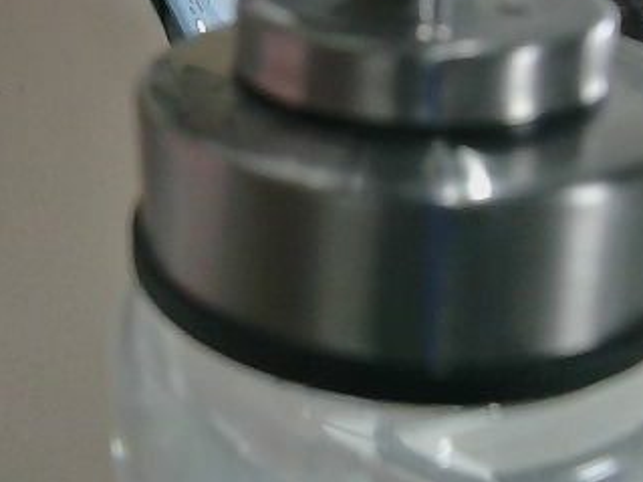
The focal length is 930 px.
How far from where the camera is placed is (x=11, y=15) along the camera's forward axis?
0.450 meters

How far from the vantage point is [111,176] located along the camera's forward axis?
486 mm

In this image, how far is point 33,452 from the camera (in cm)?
35.7

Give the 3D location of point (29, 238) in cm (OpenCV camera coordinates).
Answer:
(-12.7, -0.1, 40.2)

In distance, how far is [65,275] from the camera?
416mm

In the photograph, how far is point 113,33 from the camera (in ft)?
1.795

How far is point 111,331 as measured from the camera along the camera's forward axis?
1.429 feet

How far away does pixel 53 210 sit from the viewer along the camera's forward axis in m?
0.425

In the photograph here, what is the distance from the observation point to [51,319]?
1.300 feet

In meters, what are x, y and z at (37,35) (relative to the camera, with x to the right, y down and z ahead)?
(-0.146, -0.105, 0.466)

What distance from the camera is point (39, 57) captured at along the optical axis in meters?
0.461
